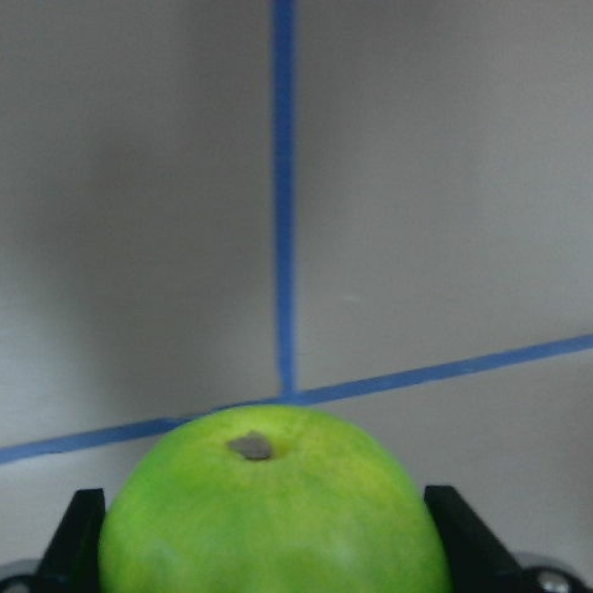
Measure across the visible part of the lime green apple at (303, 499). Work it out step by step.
Real size ≈ 7.5 cm
Opposite edges: (114, 499), (421, 499)
Size in the image = 421 - 114 = 307 px
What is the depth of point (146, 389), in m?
0.299
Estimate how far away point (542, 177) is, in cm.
29.0
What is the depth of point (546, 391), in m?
0.350
